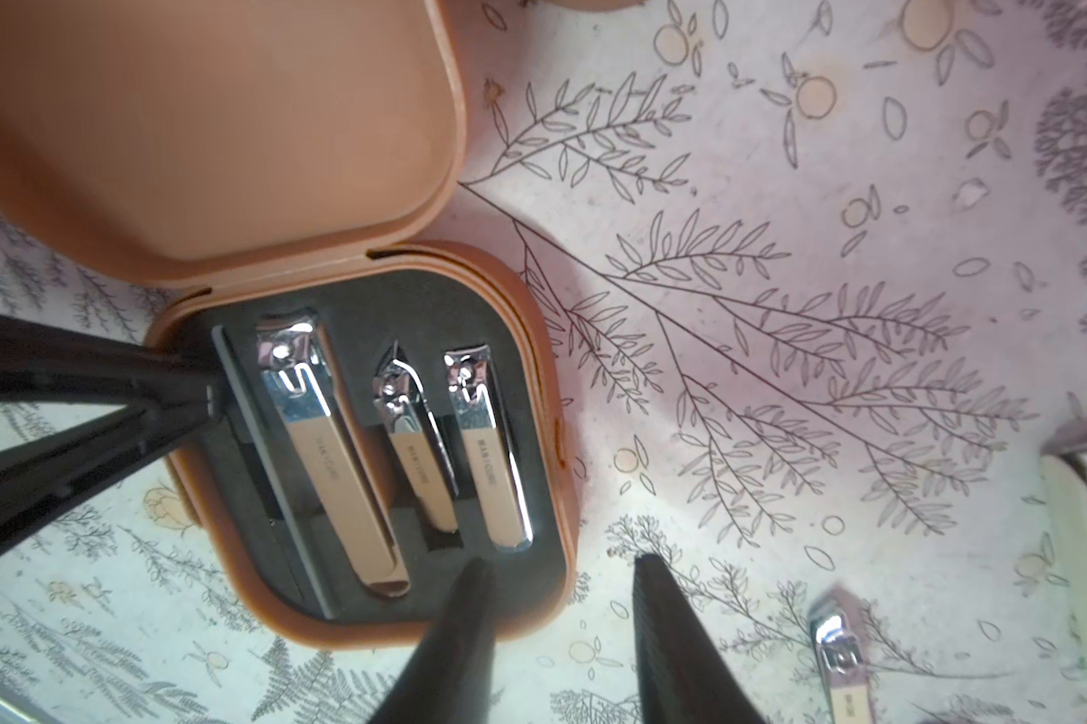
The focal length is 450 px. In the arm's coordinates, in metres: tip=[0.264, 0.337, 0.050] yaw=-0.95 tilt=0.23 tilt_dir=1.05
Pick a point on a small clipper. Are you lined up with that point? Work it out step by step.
Small clipper: at (841, 665)
Going straight down, the gripper lands at: (575, 497)
Offset right in the picture: about 0.079 m
Offset up in the picture: about -0.046 m
Picture right, in the arm's axes = (cos(yaw), sin(yaw)) = (cos(-0.95), sin(-0.95)) = (0.582, -0.813)
Picture up, in the arm's axes = (-sin(yaw), cos(yaw)) = (0.813, 0.582)
Move = offset right * picture right + offset up * picture up = 0.079 * (0.582, -0.813) + (-0.046) * (0.813, 0.582) = (0.009, -0.091) m
Target = tip + move = (0.264, 0.337) + (0.009, -0.091) = (0.273, 0.246) m
Distance to move = sqrt(0.009^2 + (-0.091)^2) = 0.091 m
Lined up (within 0.02 m)? 0.091 >= 0.02, so no
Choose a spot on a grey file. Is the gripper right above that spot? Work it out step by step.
Grey file: at (276, 481)
Going straight down, the gripper lands at: (575, 497)
Offset right in the picture: about -0.086 m
Offset up in the picture: about 0.001 m
Picture right, in the arm's axes = (cos(yaw), sin(yaw)) = (cos(-0.95), sin(-0.95)) = (0.582, -0.813)
Picture up, in the arm's axes = (-sin(yaw), cos(yaw)) = (0.813, 0.582)
Move = offset right * picture right + offset up * picture up = -0.086 * (0.582, -0.813) + 0.001 * (0.813, 0.582) = (-0.049, 0.070) m
Target = tip + move = (0.264, 0.337) + (-0.049, 0.070) = (0.215, 0.407) m
Distance to move = sqrt((-0.049)^2 + 0.070^2) = 0.085 m
Lined up (within 0.02 m)? 0.085 >= 0.02, so no
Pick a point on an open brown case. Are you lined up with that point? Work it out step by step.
Open brown case: at (373, 632)
Going straight down, the gripper lands at: (575, 497)
Offset right in the picture: about -0.063 m
Offset up in the picture: about -0.049 m
Picture right, in the arm's axes = (cos(yaw), sin(yaw)) = (cos(-0.95), sin(-0.95)) = (0.582, -0.813)
Picture up, in the arm's axes = (-sin(yaw), cos(yaw)) = (0.813, 0.582)
Move = offset right * picture right + offset up * picture up = -0.063 * (0.582, -0.813) + (-0.049) * (0.813, 0.582) = (-0.077, 0.023) m
Target = tip + move = (0.264, 0.337) + (-0.077, 0.023) = (0.187, 0.360) m
Distance to move = sqrt((-0.077)^2 + 0.023^2) = 0.080 m
Lined up (within 0.02 m)? 0.080 >= 0.02, so no
